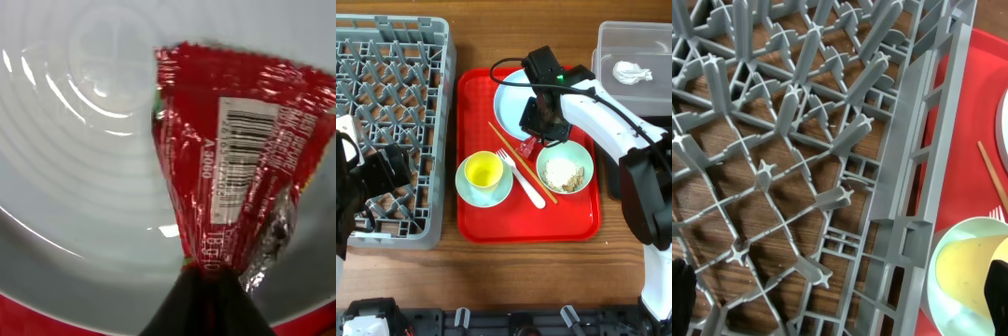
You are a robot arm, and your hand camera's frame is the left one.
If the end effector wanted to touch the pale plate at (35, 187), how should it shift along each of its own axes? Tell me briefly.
2.5 in left, 0.7 in up and 1.1 in forward, gripper frame.

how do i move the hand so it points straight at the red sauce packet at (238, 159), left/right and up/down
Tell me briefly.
0.3 in right and 1.5 in up.

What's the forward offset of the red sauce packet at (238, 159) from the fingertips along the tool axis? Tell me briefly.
0.2 in ahead.

